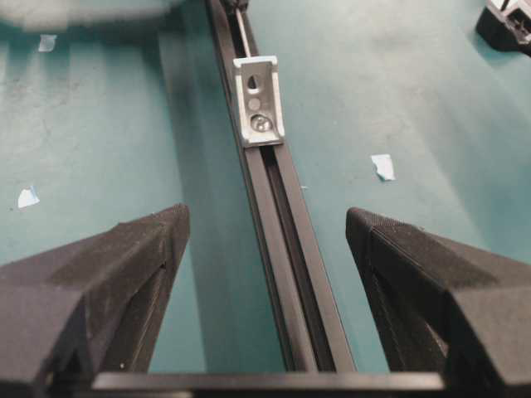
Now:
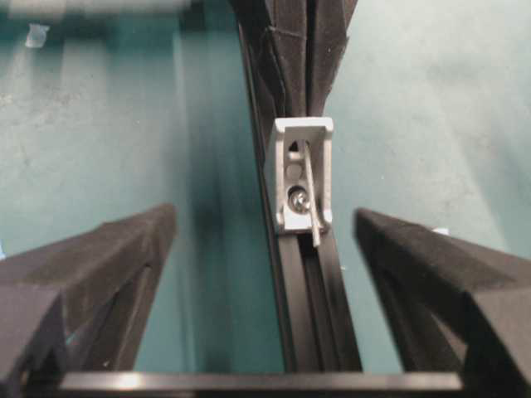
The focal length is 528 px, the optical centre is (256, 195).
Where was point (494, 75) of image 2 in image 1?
[426, 42]
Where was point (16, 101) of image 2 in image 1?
[35, 90]
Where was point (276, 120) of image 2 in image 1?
[234, 60]
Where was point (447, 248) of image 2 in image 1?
on the gripper
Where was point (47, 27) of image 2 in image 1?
[55, 36]
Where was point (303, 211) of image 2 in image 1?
[263, 131]
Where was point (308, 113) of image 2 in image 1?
[258, 55]
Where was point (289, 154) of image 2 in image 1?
[249, 90]
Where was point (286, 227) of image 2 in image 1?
[250, 141]
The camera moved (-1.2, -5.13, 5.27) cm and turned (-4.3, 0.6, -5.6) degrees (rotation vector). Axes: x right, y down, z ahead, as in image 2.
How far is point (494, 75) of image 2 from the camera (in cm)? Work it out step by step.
Match in image 1: (426, 42)
Lens distortion: small
Without the rotation = (426, 42) rotated by (4.3, -0.6, 5.6) degrees = (440, 16)
Parallax in y = 16 - 75 = -59 px
Pixels from centre = 16 - 195 = -179 px
Depth = (focal length · move down - pixels from centre · move ahead) / parallax = (528 · (-5.13) - (-179) · 5.27) / (-59) = (-2708.64 - (-943.33)) / (-59) = -1765.31 / (-59) = 29.9 cm
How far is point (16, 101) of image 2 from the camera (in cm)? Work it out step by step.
Match in image 1: (35, 90)
Lens distortion: small
Without the rotation = (35, 90) rotated by (4.3, -0.6, 5.6) degrees = (38, 26)
Parallax in y = 26 - 101 = -75 px
Pixels from centre = 26 - 195 = -169 px
Depth = (focal length · move down - pixels from centre · move ahead) / parallax = (528 · (-5.13) - (-169) · 5.27) / (-75) = (-2708.64 - (-890.63)) / (-75) = -1818.01 / (-75) = 24.2 cm
